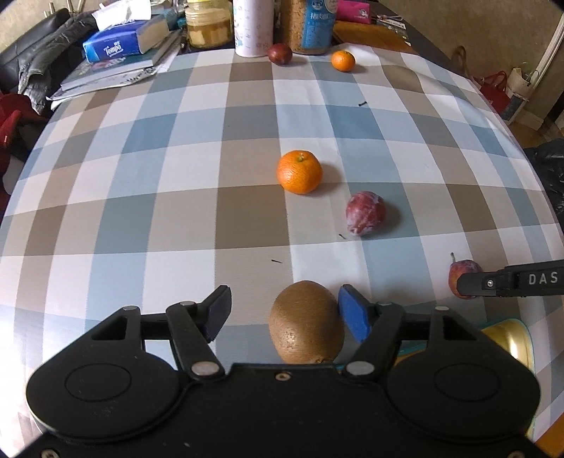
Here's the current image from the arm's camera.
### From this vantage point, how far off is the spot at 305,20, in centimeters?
31.5 centimeters

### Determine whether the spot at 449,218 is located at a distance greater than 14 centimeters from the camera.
yes

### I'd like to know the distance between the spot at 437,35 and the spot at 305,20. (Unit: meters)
1.603 meters

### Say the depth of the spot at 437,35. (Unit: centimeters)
115.1 centimeters

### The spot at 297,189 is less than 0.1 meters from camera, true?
no

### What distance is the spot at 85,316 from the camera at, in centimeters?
17.9 centimeters

